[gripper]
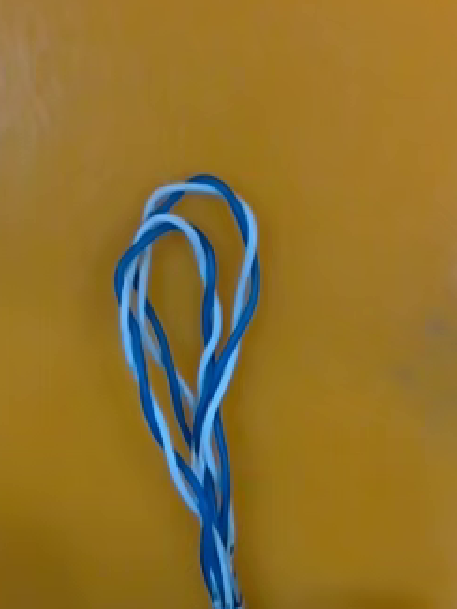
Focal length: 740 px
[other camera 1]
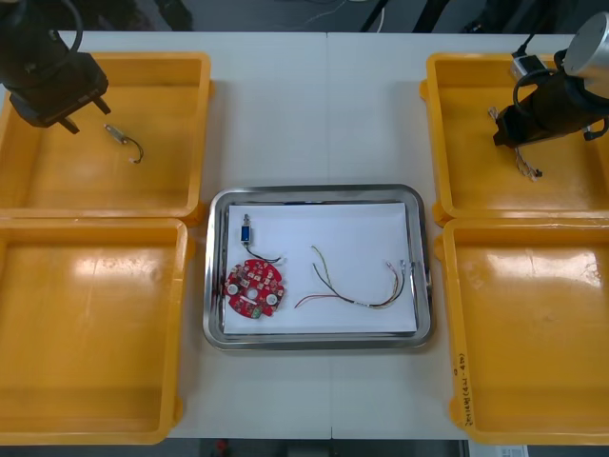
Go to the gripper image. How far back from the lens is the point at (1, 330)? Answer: 103 mm
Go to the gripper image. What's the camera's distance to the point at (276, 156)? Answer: 99 mm
